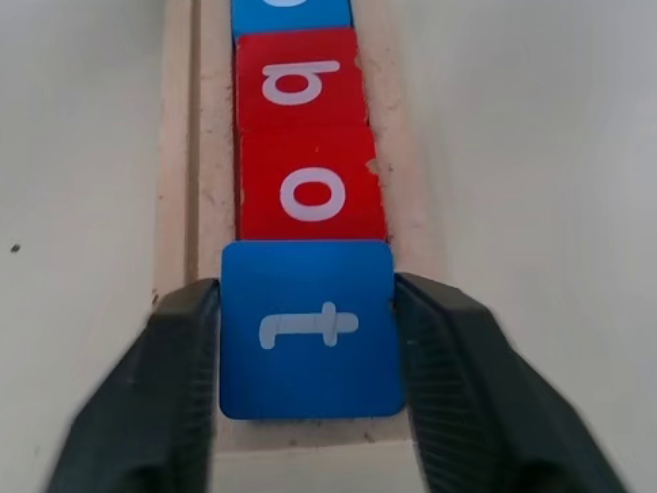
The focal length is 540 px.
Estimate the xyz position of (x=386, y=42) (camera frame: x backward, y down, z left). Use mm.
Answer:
(-152, -57, -16)

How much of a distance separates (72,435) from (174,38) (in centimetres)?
12.2

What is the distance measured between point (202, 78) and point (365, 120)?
48 millimetres

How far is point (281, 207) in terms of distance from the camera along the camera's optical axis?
11.7cm

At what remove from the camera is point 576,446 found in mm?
65

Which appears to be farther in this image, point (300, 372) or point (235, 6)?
point (235, 6)

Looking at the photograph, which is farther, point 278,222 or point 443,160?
point 443,160

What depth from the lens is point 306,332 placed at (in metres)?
0.10

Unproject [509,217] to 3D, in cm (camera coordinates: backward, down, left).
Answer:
(-15.2, -0.8, -4.9)

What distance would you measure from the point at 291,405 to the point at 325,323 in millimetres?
15

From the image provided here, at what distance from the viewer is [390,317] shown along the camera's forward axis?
0.312 feet

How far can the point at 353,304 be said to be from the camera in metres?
0.10

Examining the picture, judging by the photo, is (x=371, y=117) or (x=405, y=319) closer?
(x=405, y=319)

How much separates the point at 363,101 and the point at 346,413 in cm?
7.2

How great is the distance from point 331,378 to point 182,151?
72 millimetres

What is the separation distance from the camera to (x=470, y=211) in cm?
15.3

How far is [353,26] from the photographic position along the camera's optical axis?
0.15 m

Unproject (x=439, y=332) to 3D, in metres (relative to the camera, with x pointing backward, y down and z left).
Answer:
(-0.079, 0.012, -0.016)

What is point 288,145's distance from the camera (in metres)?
0.12

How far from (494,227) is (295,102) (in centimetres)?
6.5

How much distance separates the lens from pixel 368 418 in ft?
0.35
